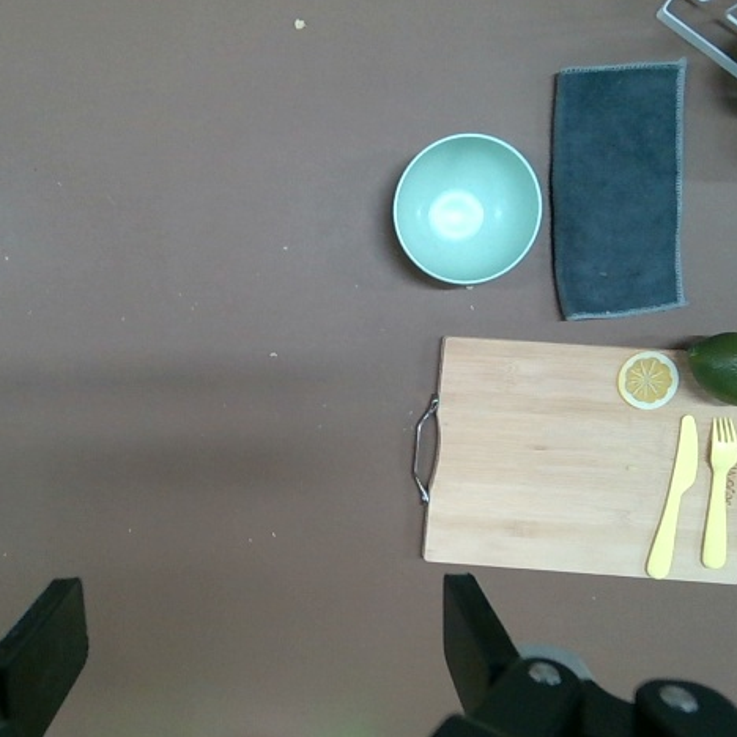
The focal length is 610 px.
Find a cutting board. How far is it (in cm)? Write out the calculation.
Position in the image: (551, 471)
Opposite edges: (588, 572), (605, 347)
Size in pixels = √((605 - 588)² + (572 - 347)²) = 226 px
True size ≈ 23.6 cm
Depth = focal length × true size / size in pixels = 610 × 23.6 / 226 = 63.7 cm
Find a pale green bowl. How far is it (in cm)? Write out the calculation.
Position in the image: (468, 210)
Opposite edges: (467, 134), (467, 284)
Size in pixels = 284 - 134 = 150 px
True size ≈ 13.4 cm
Depth = focal length × true size / size in pixels = 610 × 13.4 / 150 = 54.5 cm
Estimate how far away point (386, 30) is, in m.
0.58
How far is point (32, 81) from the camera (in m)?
0.60
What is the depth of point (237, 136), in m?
0.60
